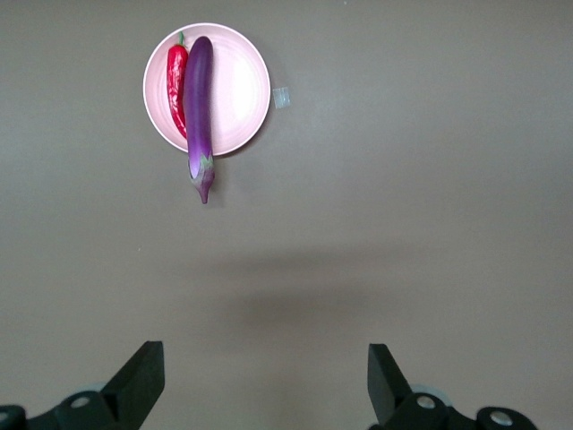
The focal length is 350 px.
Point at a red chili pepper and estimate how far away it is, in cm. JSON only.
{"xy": [177, 54], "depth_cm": 52.3}
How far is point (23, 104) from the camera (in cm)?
56.8
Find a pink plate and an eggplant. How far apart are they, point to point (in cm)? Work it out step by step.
Pink plate: pixel (242, 84), depth ≈ 55.0 cm
Eggplant: pixel (198, 84), depth ≈ 51.6 cm
Difference across the image ≈ 6.2 cm
Depth difference = 55.0 − 51.6 = 3.4 cm
Straight-line distance = √(difference across the image² + depth difference²) = √(6.2² + 3.4²) = 7.1 cm
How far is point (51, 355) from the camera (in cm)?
62.5
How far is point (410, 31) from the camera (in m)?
0.53
